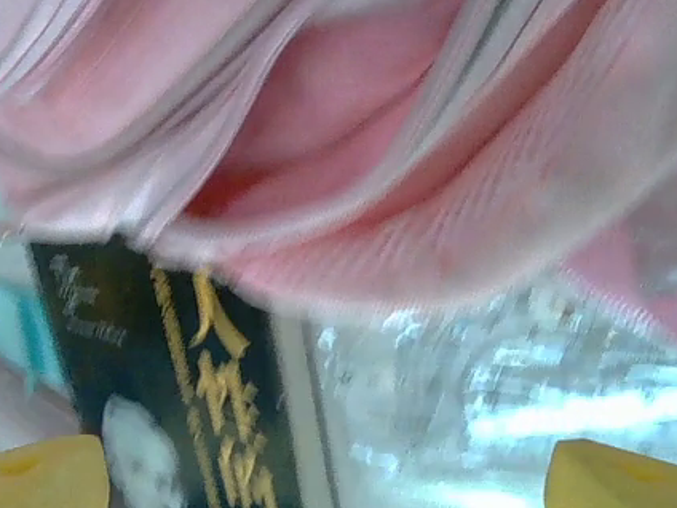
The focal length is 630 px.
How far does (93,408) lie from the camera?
0.975 feet

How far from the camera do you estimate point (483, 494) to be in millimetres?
198

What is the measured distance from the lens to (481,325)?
0.178 m

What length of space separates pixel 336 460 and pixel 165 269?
0.094 m

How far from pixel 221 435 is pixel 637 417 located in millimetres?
149

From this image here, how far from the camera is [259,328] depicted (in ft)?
0.682

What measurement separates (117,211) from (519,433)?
128mm

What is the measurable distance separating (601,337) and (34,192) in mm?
157

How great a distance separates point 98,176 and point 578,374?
0.135m

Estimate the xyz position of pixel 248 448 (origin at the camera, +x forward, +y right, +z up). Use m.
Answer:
(0.236, -0.034, -0.073)

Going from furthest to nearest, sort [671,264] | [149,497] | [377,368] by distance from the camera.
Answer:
[149,497] → [377,368] → [671,264]

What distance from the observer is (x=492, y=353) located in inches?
7.04

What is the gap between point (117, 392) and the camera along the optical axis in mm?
278

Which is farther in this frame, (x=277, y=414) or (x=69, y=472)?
(x=277, y=414)

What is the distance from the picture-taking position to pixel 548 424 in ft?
0.580

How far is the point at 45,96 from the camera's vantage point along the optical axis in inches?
6.07

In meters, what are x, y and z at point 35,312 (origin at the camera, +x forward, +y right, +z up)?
(0.313, -0.154, -0.030)

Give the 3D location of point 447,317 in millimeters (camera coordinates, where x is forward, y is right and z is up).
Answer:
(184, 32, -18)

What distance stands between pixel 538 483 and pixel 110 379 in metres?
0.186

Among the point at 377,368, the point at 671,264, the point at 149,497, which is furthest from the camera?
the point at 149,497

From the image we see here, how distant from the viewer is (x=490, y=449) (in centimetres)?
19.1

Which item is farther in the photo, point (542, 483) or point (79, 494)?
point (542, 483)

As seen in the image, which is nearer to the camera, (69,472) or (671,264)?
(69,472)
